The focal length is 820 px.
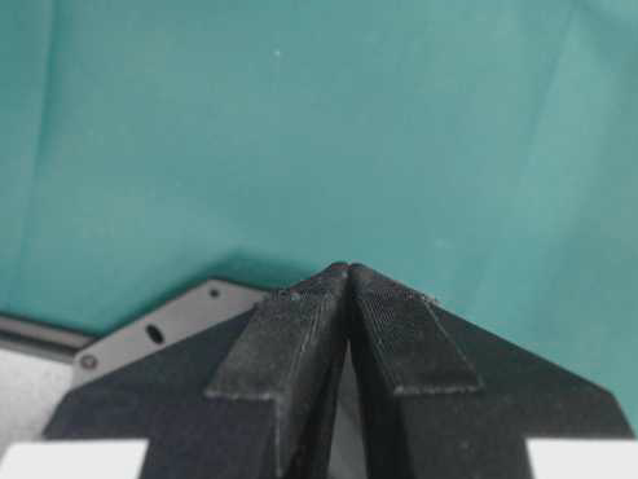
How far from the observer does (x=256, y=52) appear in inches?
16.33

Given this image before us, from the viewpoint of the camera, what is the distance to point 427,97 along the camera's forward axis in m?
0.42

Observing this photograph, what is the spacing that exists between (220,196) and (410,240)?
10.5 centimetres

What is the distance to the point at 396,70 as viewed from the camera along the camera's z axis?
418 mm

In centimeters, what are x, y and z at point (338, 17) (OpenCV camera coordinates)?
(1.0, -11.0, 40.9)

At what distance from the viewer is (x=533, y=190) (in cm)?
44.0

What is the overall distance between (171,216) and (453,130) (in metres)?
0.16

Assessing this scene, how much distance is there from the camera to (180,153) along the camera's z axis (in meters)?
0.43

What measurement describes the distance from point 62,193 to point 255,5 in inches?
5.57

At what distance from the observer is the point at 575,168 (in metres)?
0.43

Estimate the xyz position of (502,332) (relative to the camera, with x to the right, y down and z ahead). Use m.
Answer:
(0.105, 0.053, 0.467)

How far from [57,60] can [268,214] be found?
0.13m

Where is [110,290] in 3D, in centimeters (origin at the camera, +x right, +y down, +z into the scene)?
(-11.5, 2.8, 45.7)

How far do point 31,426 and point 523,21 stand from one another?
1.174 feet

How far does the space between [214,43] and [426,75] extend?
108 millimetres

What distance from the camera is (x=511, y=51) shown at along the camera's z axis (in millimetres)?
415

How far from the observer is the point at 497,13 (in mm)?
409

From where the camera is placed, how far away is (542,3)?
407 mm
